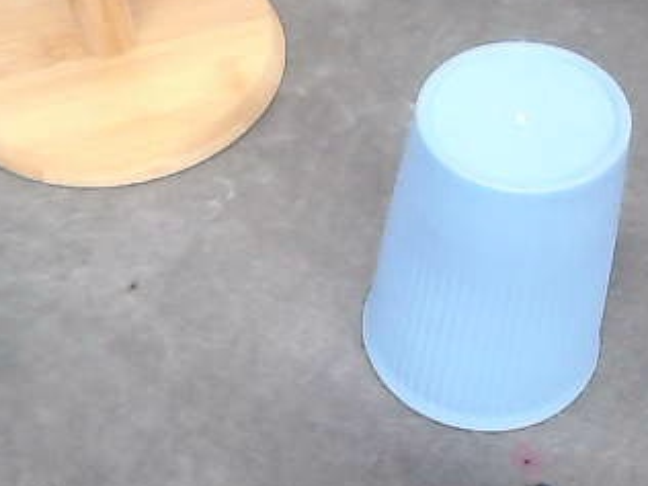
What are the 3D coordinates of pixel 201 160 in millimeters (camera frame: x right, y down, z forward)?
(-51, -34, 388)

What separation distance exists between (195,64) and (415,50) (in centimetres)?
10.0

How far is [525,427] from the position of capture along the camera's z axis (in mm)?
311

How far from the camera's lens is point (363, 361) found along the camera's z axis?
329 mm

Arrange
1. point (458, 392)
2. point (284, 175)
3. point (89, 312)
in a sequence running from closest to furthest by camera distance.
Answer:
point (458, 392) → point (89, 312) → point (284, 175)

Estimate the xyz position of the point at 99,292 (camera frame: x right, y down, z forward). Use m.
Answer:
(-0.086, 0.019, 0.350)

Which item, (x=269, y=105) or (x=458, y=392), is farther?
(x=269, y=105)

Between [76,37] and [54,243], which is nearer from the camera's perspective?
[54,243]

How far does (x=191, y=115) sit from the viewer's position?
0.391m

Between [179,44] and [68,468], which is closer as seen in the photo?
[68,468]

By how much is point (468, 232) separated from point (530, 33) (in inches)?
8.22

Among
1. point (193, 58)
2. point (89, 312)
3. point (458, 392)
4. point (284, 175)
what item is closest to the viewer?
point (458, 392)

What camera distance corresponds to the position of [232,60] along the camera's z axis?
16.13 inches

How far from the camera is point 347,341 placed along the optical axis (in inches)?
13.19

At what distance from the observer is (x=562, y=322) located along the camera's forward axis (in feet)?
0.926

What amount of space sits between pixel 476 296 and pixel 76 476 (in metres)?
0.146

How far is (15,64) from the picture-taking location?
410mm

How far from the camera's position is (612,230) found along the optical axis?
0.271 metres

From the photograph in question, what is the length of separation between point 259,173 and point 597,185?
0.173 m

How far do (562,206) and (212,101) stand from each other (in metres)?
0.194

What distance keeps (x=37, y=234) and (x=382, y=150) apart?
14.5cm

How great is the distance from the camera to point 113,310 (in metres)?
0.345

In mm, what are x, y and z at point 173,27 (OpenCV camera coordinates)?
(-68, -97, 423)
